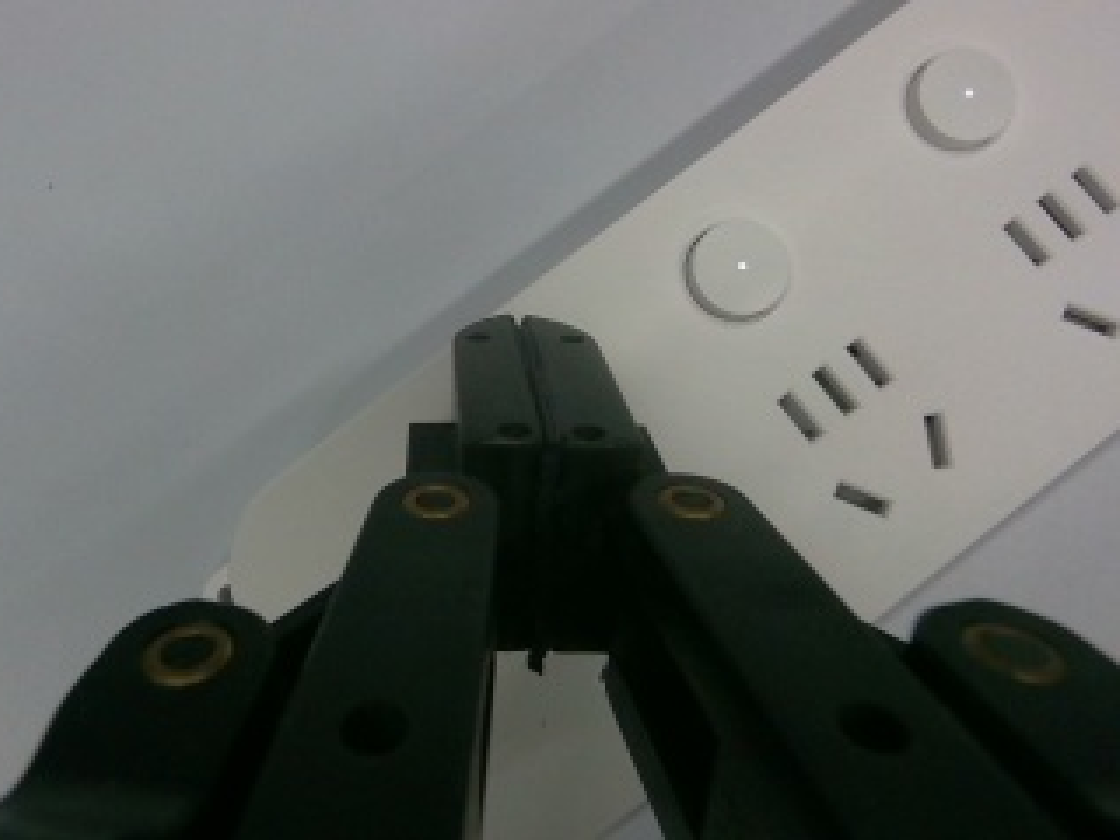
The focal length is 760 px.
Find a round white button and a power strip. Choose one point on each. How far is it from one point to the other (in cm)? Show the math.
Round white button: pixel (964, 92), depth ≈ 10.9 cm
Power strip: pixel (890, 306), depth ≈ 10.8 cm
Offset in the image plane ≈ 3.3 cm
Depth offset = 10.9 - 10.8 = 0.1 cm
Total distance = √(offset in the image plane² + depth offset²) = √(3.3² + 0.1²) = 3.3 cm
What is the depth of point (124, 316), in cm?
14.6
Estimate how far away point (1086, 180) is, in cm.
10.9
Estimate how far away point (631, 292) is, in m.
0.110
